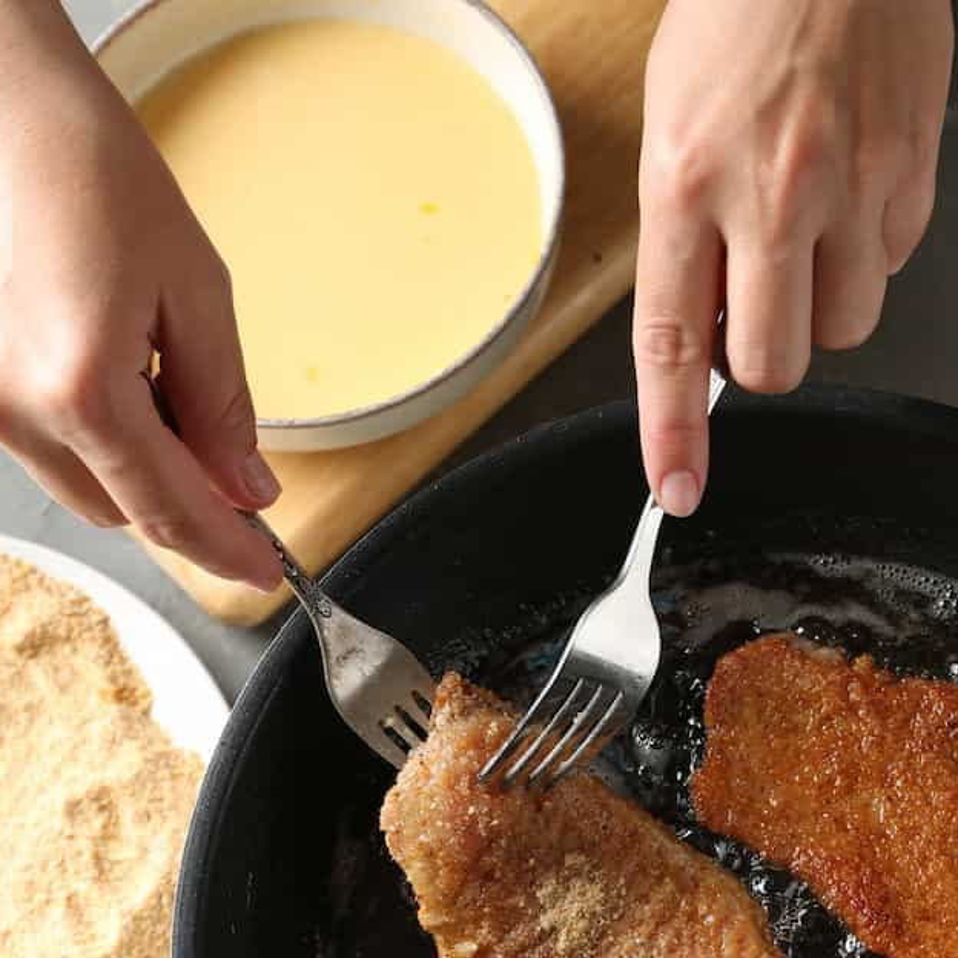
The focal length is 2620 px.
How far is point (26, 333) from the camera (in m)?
0.538
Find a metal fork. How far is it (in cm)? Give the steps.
Position in the image: (594, 665)
Opposite edges: (535, 786), (719, 320)
Apparent size = √((719 − 535)² + (786 − 320)²) = 501 px
Physical size ≈ 11.8 cm
Depth = focal length × physical size / apparent size = 2620 × 11.8 / 501 = 61.7 cm
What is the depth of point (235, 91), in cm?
71.6
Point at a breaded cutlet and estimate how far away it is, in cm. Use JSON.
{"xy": [949, 857], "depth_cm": 63.3}
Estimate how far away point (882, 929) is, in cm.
62.8
